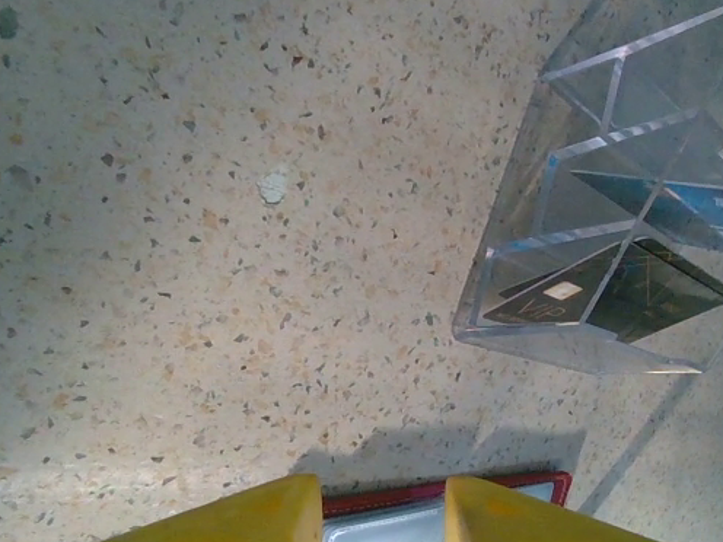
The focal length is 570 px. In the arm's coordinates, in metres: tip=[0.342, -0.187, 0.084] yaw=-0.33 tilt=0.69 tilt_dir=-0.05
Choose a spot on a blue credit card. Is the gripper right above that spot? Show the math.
Blue credit card: pixel (710, 217)
Going straight down, the gripper lands at: (210, 364)
Gap right in the picture ≈ 0.146 m
Gap up in the picture ≈ 0.032 m
Picture right, in the arm's axes = (cos(yaw), sin(yaw)) = (cos(-0.33), sin(-0.33)) = (0.946, -0.324)
Picture up, in the arm's axes = (-sin(yaw), cos(yaw)) = (0.324, 0.946)
Move = gap right × picture right + gap up × picture up = 0.146 × (0.946, -0.324) + 0.032 × (0.324, 0.946) = (0.148, -0.017) m
New position = tip + move = (0.342, -0.187) + (0.148, -0.017) = (0.490, -0.204) m
Length of the move = √(0.148² + (-0.017)²) = 0.149 m
Lined up (within 0.02 m)? 0.149 ≥ 0.02, so no
